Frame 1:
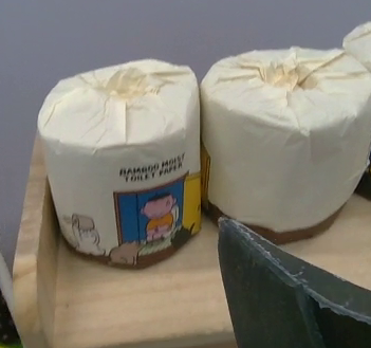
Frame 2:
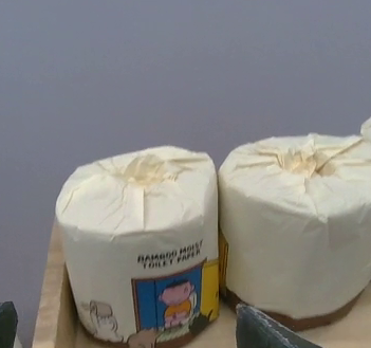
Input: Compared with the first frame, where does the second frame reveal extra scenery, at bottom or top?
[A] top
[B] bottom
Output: [A] top
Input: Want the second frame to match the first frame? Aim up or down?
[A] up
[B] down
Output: [B] down
